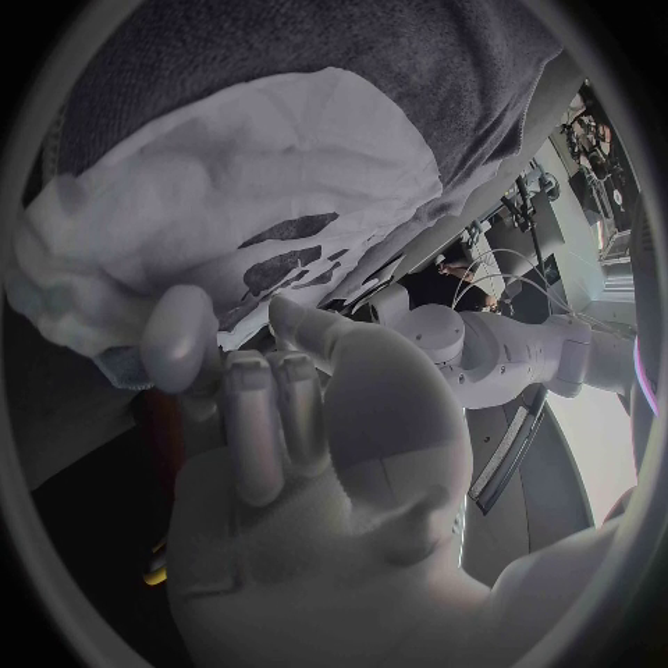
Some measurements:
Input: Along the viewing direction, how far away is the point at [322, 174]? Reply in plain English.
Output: In this image, the depth of the point at [322, 174] is roughly 6.7 centimetres.
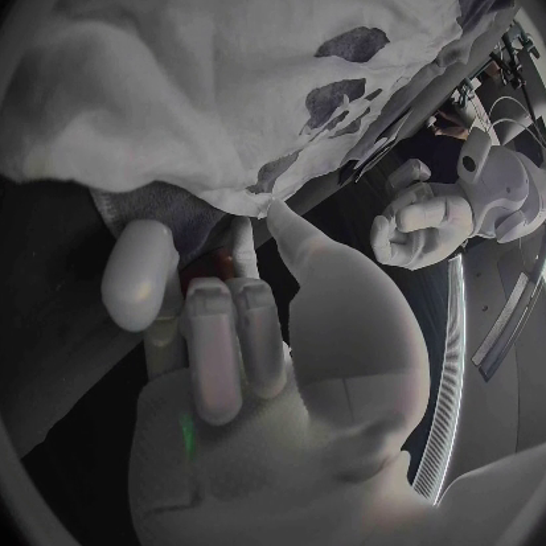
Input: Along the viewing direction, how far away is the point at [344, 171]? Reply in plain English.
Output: In this image, the depth of the point at [344, 171] is roughly 28.9 centimetres.
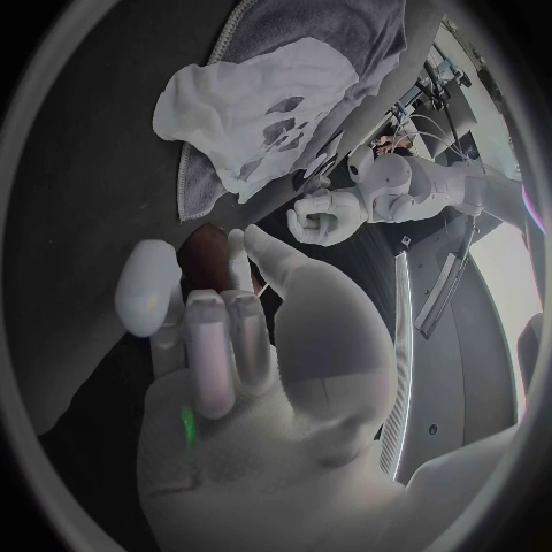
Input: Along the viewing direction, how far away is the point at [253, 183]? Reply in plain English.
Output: In this image, the depth of the point at [253, 183] is roughly 22.1 centimetres.
